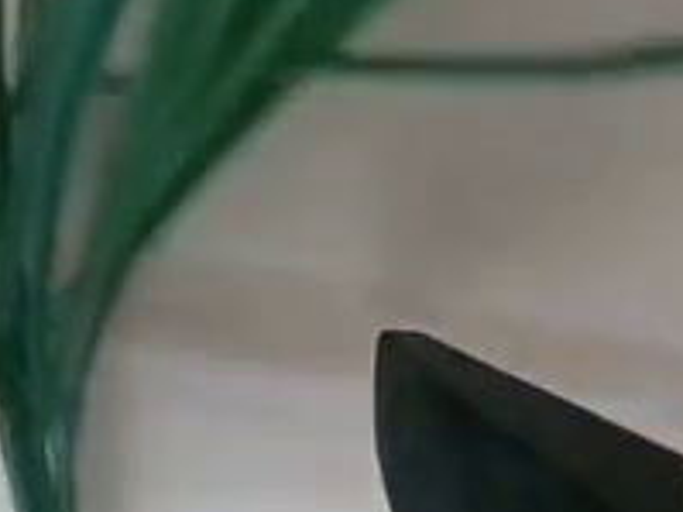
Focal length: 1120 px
which farther point (1, 166) or point (609, 510) = point (1, 166)
point (619, 139) → point (1, 166) length = 62 millimeters
depth to point (121, 187) = 117 millimeters
point (310, 180) depth value = 119 millimeters
depth of point (348, 341) = 130 millimeters
camera range to point (193, 190) = 119 millimeters
point (619, 139) range from camera = 116 millimeters
